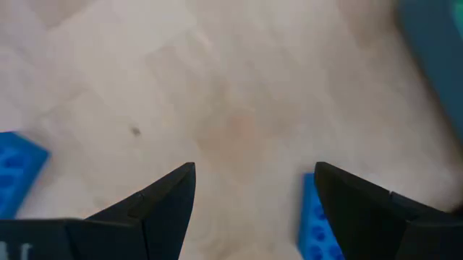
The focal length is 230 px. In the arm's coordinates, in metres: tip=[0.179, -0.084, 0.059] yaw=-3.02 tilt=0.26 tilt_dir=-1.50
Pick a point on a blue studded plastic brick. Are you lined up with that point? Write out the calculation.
Blue studded plastic brick: pixel (23, 156)
Going straight down, the gripper lands at: (245, 146)
Gap right in the image ≈ -0.152 m
Gap up in the image ≈ -0.005 m
Image right, in the arm's axes = (cos(yaw), sin(yaw)) = (cos(-3.02), sin(-3.02)) = (-0.993, -0.121)
Image up, in the arm's axes = (-sin(yaw), cos(yaw)) = (0.121, -0.993)
Move = gap right × image right + gap up × image up = -0.152 × (-0.993, -0.121) + (-0.005) × (0.121, -0.993) = (0.150, 0.023) m
Goal = tip + move = (0.179, -0.084) + (0.150, 0.023) = (0.329, -0.061) m
Distance to move = √(0.150² + 0.023²) = 0.152 m
Lined up (within 0.02 m)? 0.152 ≥ 0.02, so no
